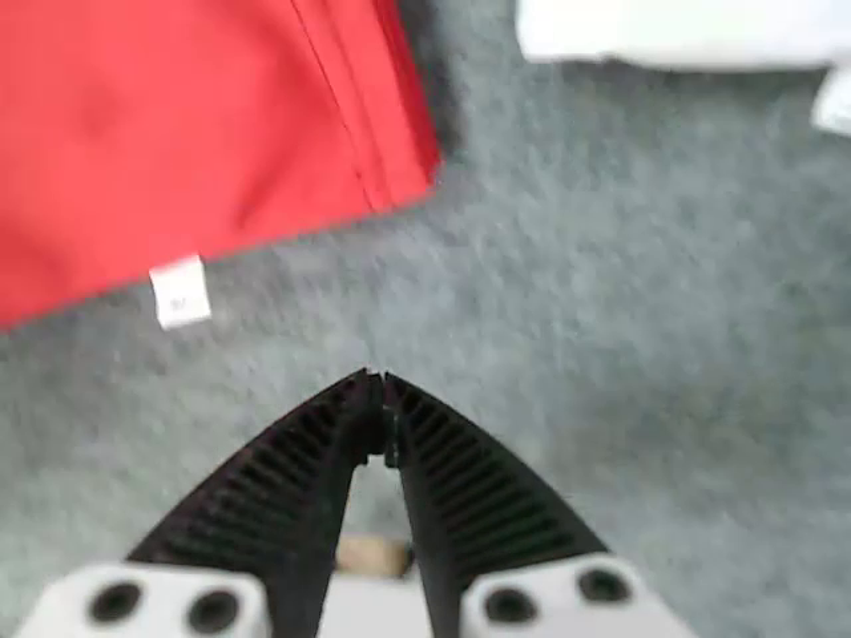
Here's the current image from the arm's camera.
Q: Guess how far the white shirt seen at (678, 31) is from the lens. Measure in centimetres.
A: I'd estimate 12.5 centimetres.
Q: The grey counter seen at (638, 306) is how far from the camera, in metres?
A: 0.183 metres or so.
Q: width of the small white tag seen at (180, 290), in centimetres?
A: It's about 1.8 centimetres across.
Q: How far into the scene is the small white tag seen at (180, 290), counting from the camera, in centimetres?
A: Close to 19.2 centimetres.
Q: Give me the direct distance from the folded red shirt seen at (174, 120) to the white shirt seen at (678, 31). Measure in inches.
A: roughly 5.1 inches
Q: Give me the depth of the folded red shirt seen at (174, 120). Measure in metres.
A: Approximately 0.168 metres.
